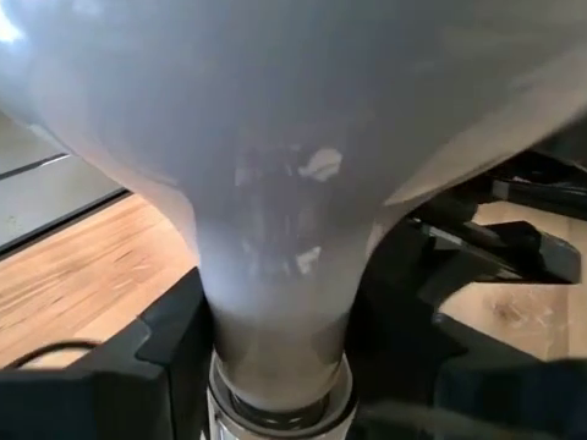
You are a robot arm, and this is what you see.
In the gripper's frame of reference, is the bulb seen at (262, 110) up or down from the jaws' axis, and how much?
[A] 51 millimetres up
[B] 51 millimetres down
[A]
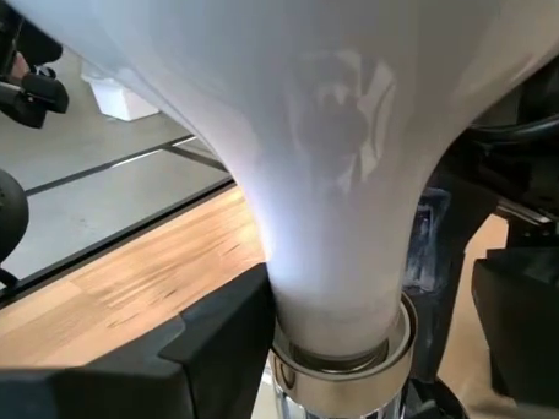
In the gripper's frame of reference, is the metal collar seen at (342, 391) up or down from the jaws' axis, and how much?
15 millimetres down
